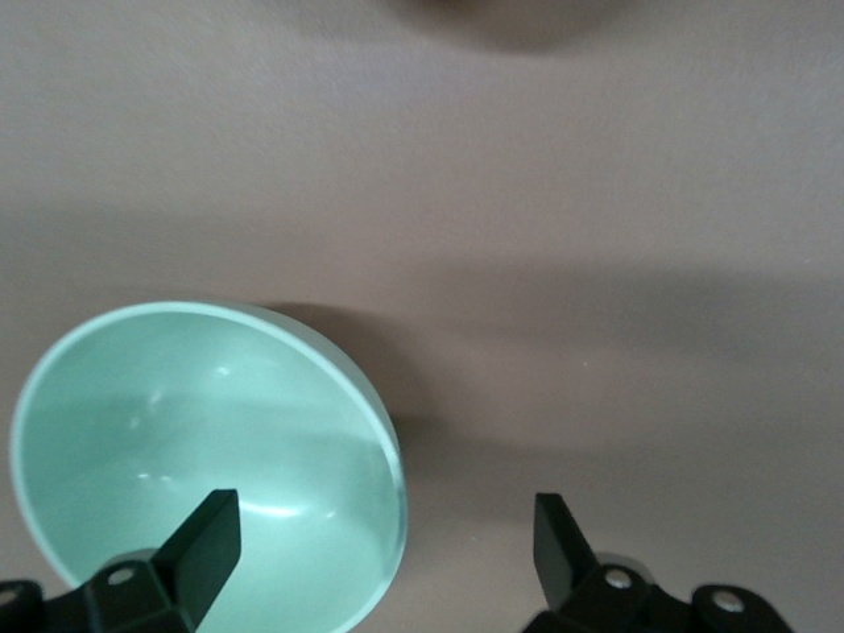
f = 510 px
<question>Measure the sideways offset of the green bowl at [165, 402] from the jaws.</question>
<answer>From here, 0.092 meters left.</answer>
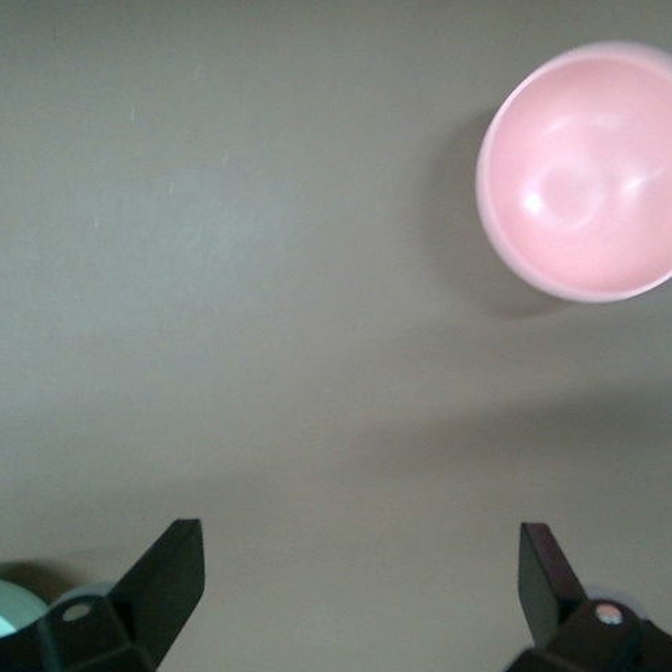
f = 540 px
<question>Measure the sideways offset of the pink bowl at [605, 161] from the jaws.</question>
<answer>From here, 0.140 meters right.</answer>
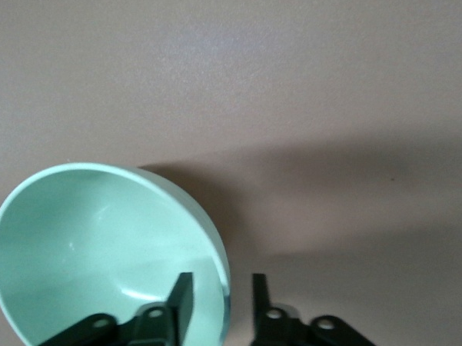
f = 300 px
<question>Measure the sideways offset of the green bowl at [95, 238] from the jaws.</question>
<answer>From here, 0.086 meters left.</answer>
